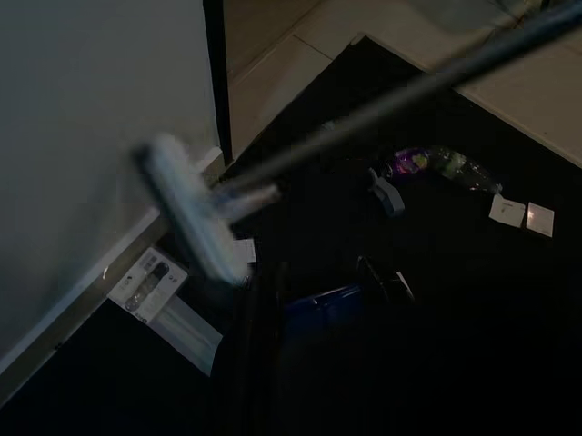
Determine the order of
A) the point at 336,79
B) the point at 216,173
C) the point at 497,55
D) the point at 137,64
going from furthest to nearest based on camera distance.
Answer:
the point at 336,79 → the point at 216,173 → the point at 137,64 → the point at 497,55

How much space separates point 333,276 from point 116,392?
0.410m

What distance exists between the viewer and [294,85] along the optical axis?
2.858 feet

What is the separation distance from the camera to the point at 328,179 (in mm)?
777

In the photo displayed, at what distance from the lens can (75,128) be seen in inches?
14.73

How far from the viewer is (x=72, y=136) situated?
0.378 m

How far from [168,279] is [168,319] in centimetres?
6.9

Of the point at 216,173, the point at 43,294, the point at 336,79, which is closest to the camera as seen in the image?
the point at 43,294

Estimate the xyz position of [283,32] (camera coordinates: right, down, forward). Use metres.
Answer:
(-0.018, -0.476, 0.934)

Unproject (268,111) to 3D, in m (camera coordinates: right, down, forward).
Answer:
(-0.049, -0.244, 0.832)

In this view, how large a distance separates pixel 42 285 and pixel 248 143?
0.457 meters

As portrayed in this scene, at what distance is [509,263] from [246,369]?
0.810 meters

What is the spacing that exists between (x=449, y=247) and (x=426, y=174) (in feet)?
0.546

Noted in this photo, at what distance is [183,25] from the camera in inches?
16.10

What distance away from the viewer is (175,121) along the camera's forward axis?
1.685 ft

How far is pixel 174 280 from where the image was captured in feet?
2.158

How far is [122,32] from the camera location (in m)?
0.347

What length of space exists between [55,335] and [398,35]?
1.011 m

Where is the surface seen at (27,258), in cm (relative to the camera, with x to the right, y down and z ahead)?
(-31.0, 4.6, 43.9)

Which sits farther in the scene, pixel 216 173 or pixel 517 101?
pixel 517 101

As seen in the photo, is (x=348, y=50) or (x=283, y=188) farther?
(x=348, y=50)

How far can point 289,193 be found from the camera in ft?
2.475

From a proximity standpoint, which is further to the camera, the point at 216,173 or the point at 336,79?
the point at 336,79
